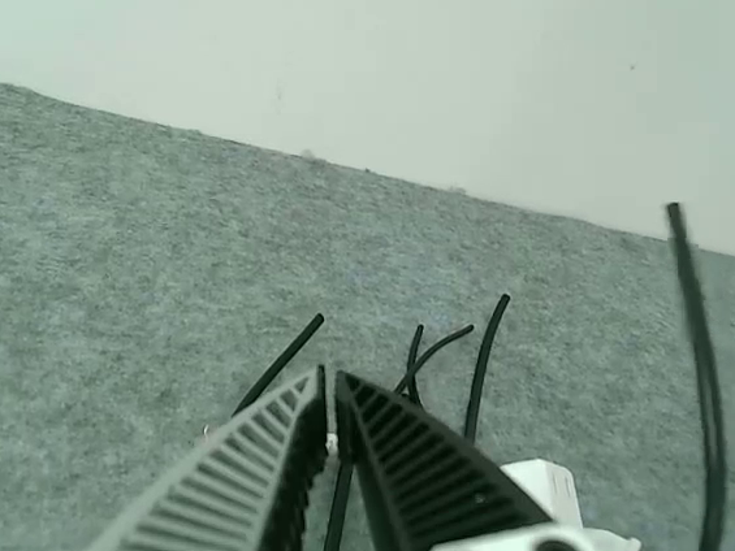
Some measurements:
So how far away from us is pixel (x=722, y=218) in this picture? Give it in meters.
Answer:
0.543 meters
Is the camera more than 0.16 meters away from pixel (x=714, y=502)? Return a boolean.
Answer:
true
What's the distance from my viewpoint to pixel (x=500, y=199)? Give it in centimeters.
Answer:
49.4 centimeters
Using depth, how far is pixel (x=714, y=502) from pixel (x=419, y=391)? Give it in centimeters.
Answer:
16.5 centimeters
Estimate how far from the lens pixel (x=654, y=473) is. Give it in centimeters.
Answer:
30.2 centimeters
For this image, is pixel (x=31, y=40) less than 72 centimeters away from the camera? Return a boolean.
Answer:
true
